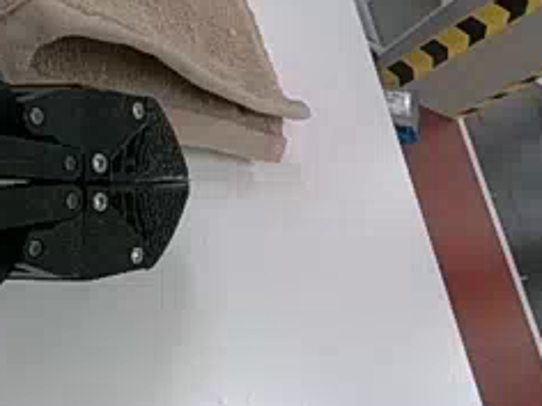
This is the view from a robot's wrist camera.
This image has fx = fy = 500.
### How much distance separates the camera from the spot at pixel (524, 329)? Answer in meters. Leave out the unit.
2.48

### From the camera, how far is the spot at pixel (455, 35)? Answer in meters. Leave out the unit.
2.05

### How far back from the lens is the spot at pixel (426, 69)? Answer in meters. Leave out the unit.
2.19

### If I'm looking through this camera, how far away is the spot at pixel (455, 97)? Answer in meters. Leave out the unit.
2.56

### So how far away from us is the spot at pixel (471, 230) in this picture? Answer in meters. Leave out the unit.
2.48

